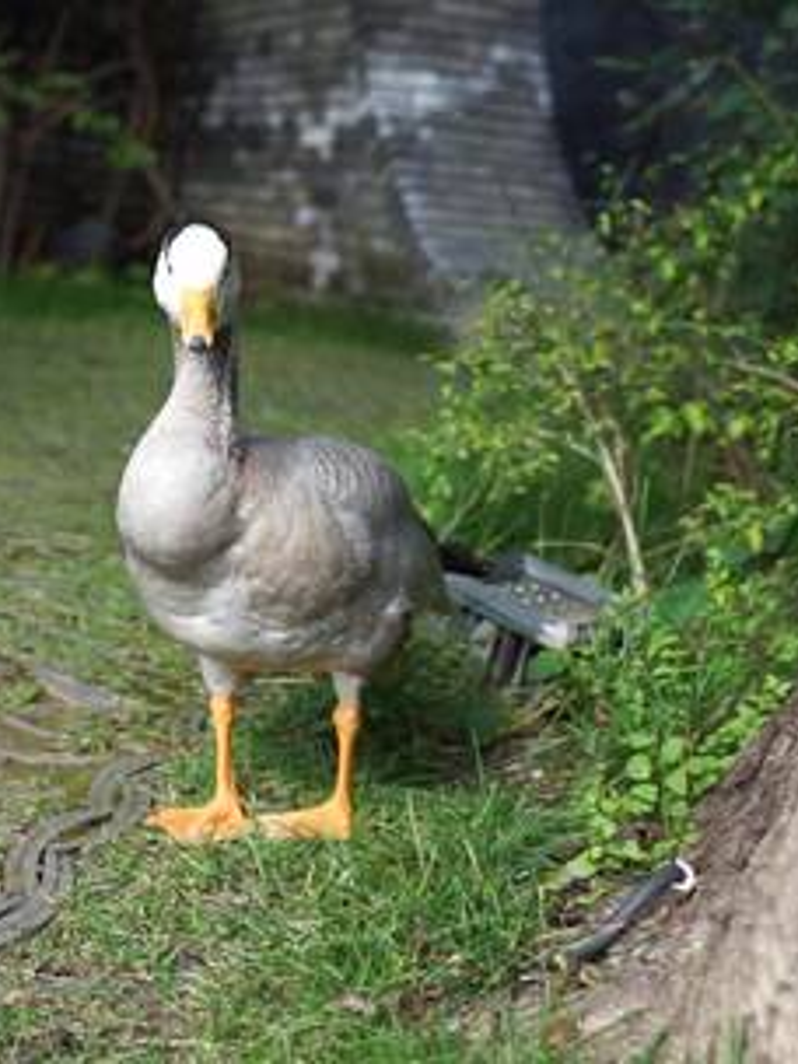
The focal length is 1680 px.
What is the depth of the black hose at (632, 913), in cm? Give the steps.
Opposite edges: (562, 960), (693, 865)
True size ≈ 28.3 cm
Apparent size = √((693 − 562)² + (960 − 865)²) = 162 px
Distance from the camera = focal length × true size ÷ apparent size = 1680 × 28.3 ÷ 162 = 293.5 cm
